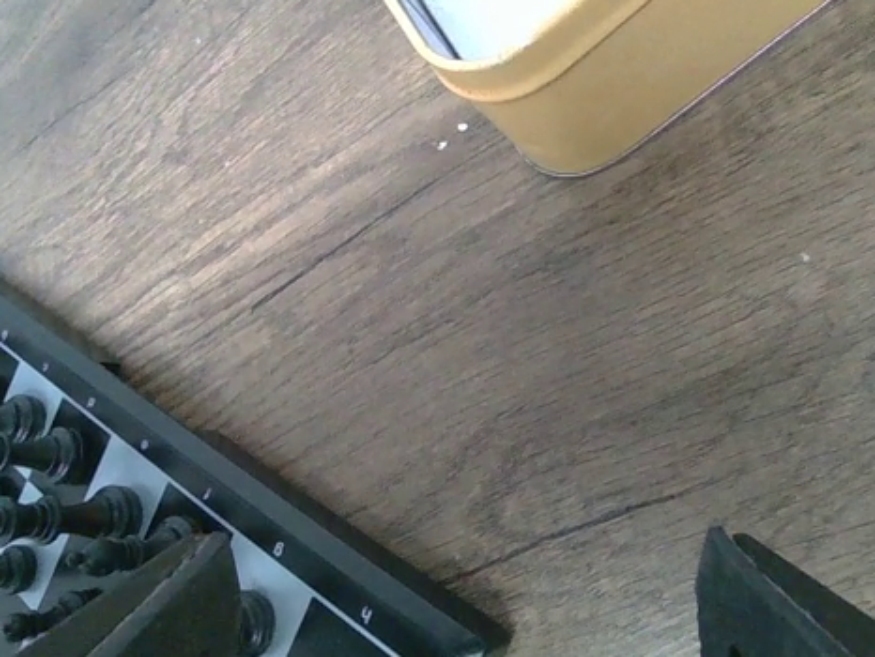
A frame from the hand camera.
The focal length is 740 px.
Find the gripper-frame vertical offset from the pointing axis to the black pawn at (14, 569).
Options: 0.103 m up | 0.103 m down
0.103 m down
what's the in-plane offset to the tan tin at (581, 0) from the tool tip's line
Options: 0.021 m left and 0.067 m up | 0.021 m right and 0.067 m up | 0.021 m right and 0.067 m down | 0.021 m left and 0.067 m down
0.021 m right and 0.067 m up
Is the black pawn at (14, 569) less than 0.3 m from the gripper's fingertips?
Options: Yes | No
Yes
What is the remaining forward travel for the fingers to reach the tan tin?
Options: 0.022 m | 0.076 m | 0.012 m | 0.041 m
0.076 m
